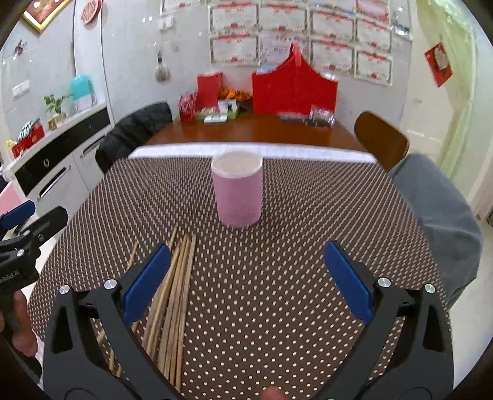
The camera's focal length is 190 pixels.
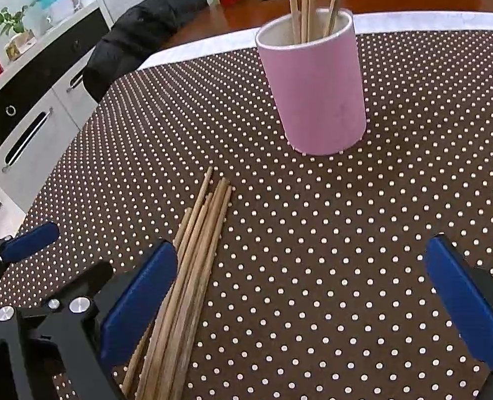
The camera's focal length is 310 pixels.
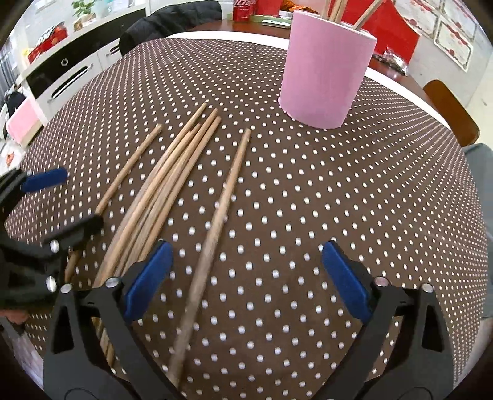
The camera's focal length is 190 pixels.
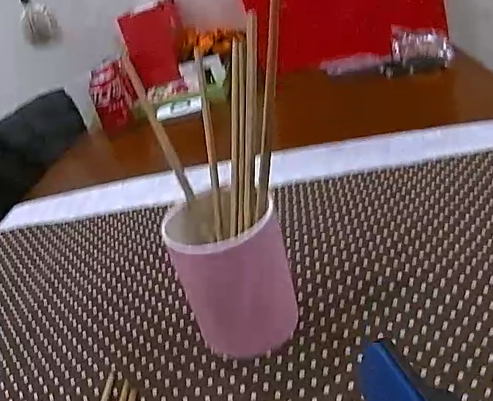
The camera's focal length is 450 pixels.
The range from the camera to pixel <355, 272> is 387 mm.
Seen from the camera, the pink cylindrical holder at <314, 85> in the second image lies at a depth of 214 mm.
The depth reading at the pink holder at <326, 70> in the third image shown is 127 mm.
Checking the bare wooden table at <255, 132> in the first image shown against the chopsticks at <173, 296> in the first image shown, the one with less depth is the chopsticks.
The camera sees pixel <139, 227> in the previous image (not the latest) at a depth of 116 mm.
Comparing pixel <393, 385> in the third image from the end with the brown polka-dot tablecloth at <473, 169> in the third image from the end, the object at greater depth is the brown polka-dot tablecloth at <473, 169> in the third image from the end.
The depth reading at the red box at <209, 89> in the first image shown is 865 mm.
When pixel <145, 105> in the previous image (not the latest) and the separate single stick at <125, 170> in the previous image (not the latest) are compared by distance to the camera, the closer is the separate single stick at <125, 170> in the previous image (not the latest).
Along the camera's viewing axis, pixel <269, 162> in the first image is 500 mm out.
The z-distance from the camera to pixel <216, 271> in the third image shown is 109 mm.
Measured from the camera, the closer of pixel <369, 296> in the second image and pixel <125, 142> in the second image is pixel <369, 296> in the second image.
